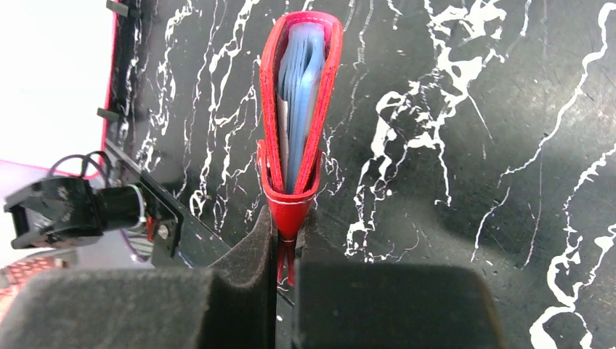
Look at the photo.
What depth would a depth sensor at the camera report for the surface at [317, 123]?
about 4.1 inches
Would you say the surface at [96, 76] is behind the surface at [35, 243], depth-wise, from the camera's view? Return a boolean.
true
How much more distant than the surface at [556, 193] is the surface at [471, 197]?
about 1.1 inches
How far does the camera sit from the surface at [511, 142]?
about 7.4 inches
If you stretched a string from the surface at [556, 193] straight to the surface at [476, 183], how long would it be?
about 1.6 inches
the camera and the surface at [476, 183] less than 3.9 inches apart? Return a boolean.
false
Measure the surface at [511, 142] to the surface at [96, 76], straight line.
about 20.8 inches
